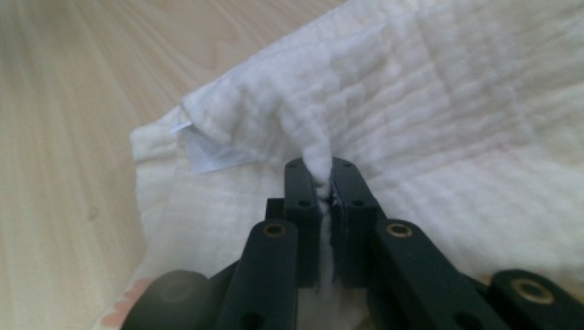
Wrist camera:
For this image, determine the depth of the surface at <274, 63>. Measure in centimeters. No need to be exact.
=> around 12 cm
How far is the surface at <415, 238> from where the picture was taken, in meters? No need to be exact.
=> around 0.07 m
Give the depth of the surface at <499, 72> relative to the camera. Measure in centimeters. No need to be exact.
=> around 11 cm
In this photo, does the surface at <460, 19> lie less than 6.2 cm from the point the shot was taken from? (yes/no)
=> no
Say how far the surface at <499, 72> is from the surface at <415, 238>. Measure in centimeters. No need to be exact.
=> around 8 cm
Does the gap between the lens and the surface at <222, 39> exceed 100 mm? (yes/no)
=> yes
